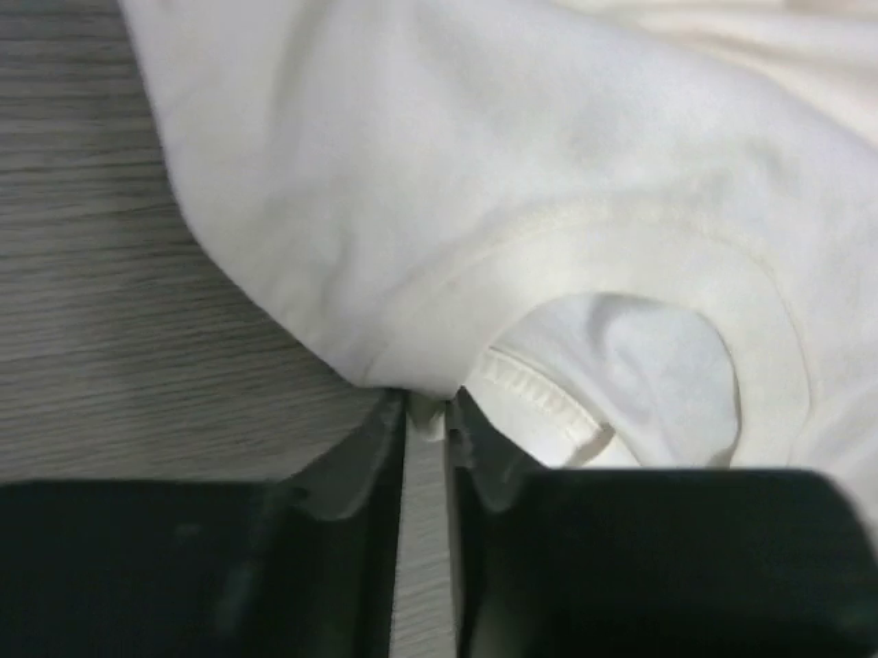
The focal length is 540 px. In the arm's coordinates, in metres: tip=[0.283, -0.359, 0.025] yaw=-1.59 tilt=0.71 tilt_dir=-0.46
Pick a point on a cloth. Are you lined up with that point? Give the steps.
Cloth: pixel (593, 213)
Where the gripper would land if lowered straight down: (428, 397)
Offset right in the picture ≈ 0.048 m
Offset up in the picture ≈ 0.050 m
Picture right, in the arm's axes = (cos(yaw), sin(yaw)) = (cos(-1.59), sin(-1.59)) = (-0.019, -1.000)
Picture up, in the arm's axes = (-sin(yaw), cos(yaw)) = (1.000, -0.019)
Move = offset right × picture right + offset up × picture up = 0.048 × (-0.019, -1.000) + 0.050 × (1.000, -0.019) = (0.049, -0.049) m
Goal = tip + move = (0.283, -0.359) + (0.049, -0.049) = (0.332, -0.408) m
Length of the move = √(0.049² + (-0.049)²) = 0.069 m
Lined up (within 0.02 m)? 0.069 ≥ 0.02, so no
